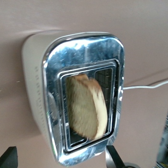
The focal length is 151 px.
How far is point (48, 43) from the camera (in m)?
0.202
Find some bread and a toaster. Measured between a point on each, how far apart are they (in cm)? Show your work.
Bread: pixel (86, 106), depth: about 22.2 cm
Toaster: pixel (35, 77), depth: about 23.4 cm
Offset in the image plane: about 8.9 cm
Depth offset = 23.4 - 22.2 = 1.2 cm
Total distance = sqrt(offset in the image plane^2 + depth offset^2) = sqrt(8.9^2 + 1.2^2) = 9.0 cm
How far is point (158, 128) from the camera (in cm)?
77.3
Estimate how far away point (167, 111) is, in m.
0.753
